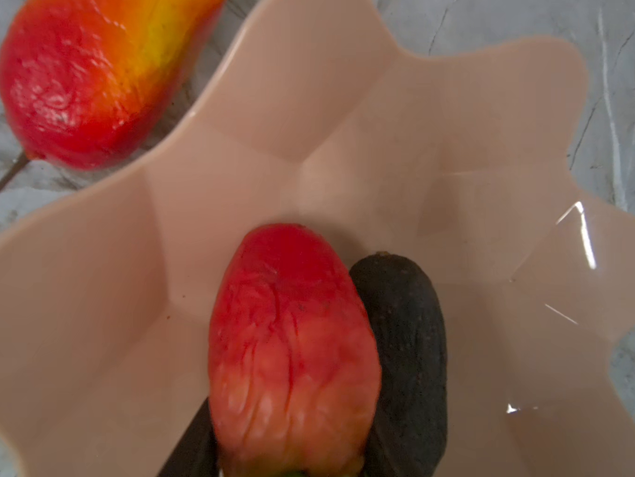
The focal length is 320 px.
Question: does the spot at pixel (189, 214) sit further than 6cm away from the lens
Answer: yes

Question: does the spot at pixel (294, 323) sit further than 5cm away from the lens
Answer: yes

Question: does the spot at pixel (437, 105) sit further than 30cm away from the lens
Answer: no

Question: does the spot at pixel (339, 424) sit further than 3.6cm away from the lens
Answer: yes

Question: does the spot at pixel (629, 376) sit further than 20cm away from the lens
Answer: yes

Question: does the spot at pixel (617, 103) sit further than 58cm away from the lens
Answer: no

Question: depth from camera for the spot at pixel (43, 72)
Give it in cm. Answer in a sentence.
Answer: The camera is 7.5cm from the spot at pixel (43, 72).

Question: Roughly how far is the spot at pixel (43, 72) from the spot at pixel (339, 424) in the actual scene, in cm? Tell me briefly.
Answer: About 11.0cm apart.

